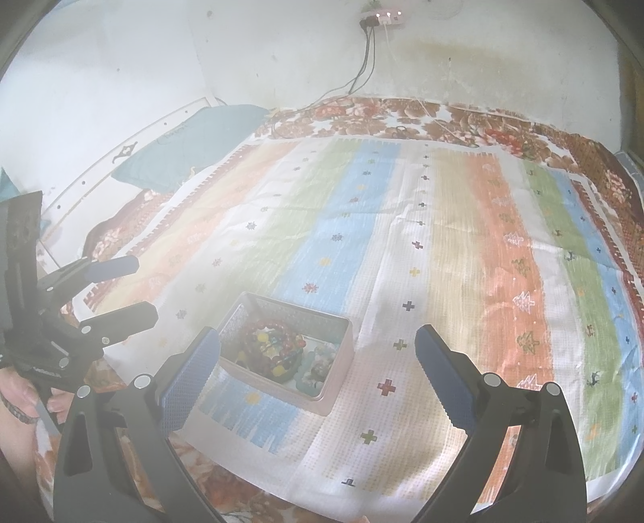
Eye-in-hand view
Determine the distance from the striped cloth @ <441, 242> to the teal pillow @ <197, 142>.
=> 89.4 cm
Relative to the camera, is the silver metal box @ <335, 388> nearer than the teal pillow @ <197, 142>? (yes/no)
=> yes
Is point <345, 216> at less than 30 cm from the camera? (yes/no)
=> no
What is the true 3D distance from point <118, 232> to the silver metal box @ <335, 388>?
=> 81.2 cm
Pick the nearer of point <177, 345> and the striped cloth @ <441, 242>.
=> point <177, 345>
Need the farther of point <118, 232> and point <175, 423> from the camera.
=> point <118, 232>
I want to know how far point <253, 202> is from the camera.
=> 56.5 cm
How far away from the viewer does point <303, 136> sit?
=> 83.8 cm
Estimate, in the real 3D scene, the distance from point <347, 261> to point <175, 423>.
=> 34.7 cm
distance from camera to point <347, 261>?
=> 39.1 cm
